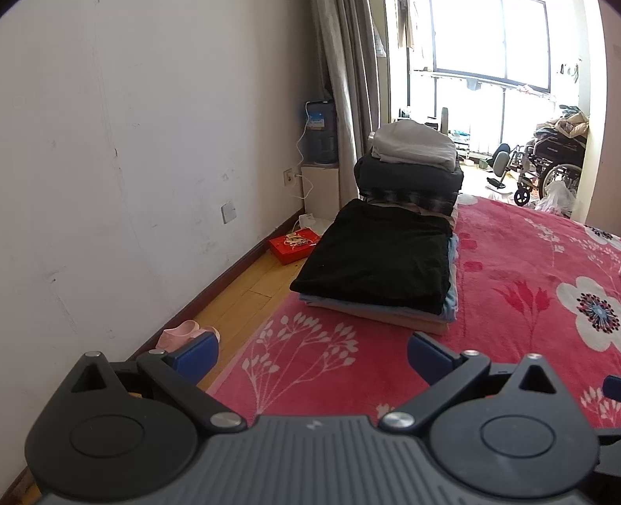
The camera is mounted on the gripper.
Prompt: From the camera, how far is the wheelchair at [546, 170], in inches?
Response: Its depth is about 64.3 inches.

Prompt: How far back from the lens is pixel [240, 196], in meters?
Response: Roughly 1.351 meters.

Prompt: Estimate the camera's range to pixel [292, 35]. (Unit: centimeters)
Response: About 135.1 centimeters from the camera.

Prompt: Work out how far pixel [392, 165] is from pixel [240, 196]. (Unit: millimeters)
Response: Somewhere around 851 millimeters.

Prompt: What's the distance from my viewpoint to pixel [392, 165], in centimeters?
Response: 69.0 centimeters, roughly.

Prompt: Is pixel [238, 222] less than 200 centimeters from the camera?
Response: Yes.

